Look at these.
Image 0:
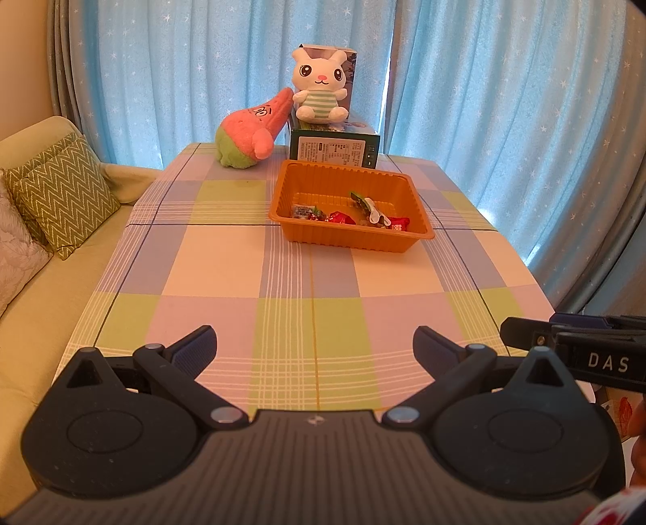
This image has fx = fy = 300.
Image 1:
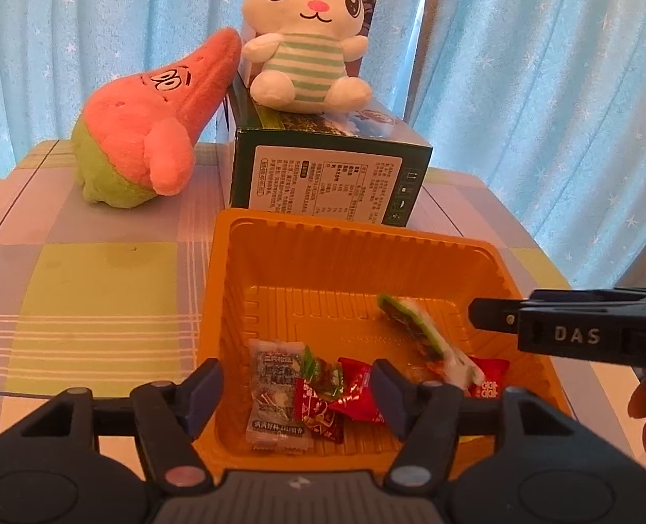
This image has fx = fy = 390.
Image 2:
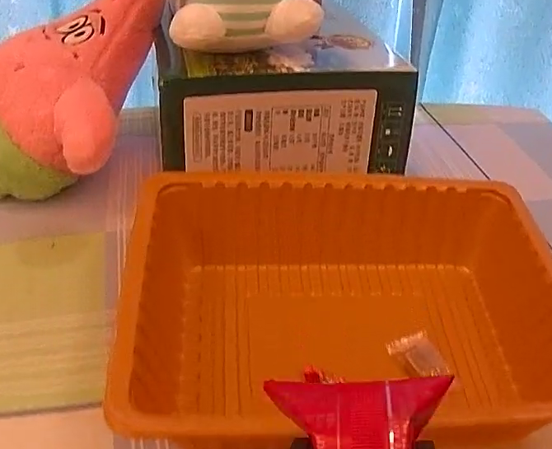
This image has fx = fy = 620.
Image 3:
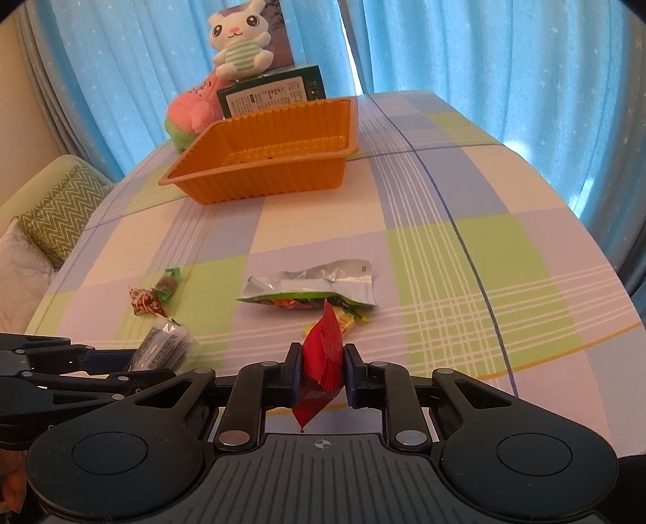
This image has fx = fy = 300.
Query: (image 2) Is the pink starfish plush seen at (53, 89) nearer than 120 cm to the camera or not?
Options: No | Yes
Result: Yes
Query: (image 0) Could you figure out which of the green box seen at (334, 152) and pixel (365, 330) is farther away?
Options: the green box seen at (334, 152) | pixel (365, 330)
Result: the green box seen at (334, 152)
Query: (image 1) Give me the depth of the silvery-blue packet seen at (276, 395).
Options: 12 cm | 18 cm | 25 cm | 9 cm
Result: 25 cm
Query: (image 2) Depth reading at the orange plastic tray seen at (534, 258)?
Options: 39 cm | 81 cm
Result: 39 cm
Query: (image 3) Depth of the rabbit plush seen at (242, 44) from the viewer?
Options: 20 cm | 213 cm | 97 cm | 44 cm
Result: 44 cm
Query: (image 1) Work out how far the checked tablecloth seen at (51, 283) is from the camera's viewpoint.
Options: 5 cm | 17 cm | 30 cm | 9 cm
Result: 30 cm
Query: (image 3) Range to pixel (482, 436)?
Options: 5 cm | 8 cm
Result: 5 cm
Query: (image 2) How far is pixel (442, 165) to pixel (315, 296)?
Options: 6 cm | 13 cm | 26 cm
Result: 26 cm
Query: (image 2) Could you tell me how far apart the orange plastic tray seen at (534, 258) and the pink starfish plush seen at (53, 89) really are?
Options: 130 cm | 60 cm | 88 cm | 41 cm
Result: 41 cm
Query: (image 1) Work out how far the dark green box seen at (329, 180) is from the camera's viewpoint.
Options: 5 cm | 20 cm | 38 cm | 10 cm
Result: 38 cm
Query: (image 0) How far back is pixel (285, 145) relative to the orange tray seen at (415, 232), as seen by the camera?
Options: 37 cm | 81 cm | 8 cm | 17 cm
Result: 37 cm
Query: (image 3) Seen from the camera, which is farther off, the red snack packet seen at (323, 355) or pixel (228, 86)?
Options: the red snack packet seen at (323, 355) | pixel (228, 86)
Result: pixel (228, 86)
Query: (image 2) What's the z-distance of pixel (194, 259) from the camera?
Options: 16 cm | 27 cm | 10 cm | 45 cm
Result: 45 cm
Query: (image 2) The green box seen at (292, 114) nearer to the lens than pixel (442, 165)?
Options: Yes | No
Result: Yes
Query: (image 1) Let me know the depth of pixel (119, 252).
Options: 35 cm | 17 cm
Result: 35 cm
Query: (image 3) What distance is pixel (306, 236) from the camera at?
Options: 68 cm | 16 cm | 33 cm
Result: 33 cm
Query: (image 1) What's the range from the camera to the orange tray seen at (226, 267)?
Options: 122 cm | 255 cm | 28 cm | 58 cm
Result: 28 cm
